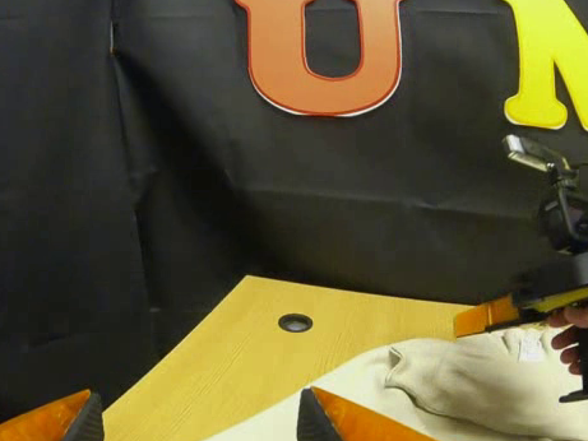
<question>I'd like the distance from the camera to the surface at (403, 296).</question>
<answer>It's 709mm away.</answer>
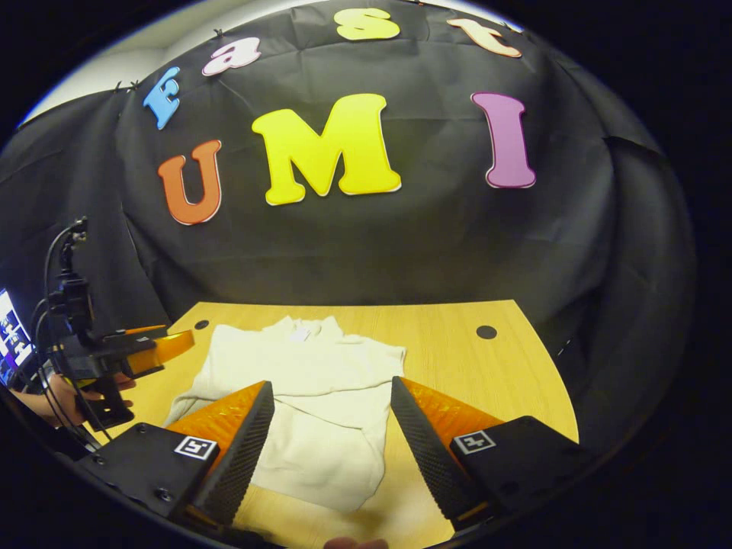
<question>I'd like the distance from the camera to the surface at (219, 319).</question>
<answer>It's 702mm away.</answer>
